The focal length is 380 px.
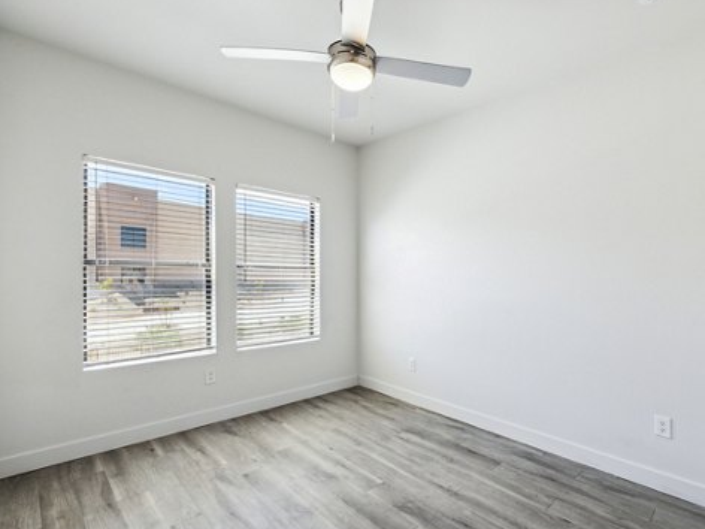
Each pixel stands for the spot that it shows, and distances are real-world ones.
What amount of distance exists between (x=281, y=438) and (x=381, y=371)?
136cm

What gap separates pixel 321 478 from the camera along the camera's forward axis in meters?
2.35

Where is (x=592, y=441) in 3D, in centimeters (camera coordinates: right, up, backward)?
(161, -119, -236)

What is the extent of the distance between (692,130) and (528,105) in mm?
1082

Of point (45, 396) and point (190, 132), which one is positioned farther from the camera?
point (190, 132)

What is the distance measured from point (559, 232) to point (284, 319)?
2576 mm

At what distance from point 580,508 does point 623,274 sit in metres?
1.40

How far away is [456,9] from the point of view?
78.5 inches

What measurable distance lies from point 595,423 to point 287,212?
3.11 metres

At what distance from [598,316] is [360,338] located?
2493 millimetres

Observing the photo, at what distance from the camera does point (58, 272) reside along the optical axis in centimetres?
264

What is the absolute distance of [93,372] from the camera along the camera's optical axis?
9.02 ft

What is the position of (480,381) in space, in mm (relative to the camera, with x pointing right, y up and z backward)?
(1078, -979, -3042)

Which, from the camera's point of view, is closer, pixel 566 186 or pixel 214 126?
pixel 566 186

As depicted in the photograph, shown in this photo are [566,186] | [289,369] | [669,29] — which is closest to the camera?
[669,29]

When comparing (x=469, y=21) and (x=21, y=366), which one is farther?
(x=21, y=366)

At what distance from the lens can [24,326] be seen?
2.54 metres

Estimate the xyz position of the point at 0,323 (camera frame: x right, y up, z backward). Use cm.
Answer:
(-208, -35, -247)

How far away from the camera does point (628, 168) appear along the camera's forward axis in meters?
2.21

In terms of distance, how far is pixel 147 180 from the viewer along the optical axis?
301 centimetres

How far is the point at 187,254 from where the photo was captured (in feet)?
10.5

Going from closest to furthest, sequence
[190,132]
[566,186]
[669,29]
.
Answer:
[669,29] → [566,186] → [190,132]

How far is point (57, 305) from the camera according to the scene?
8.63 feet
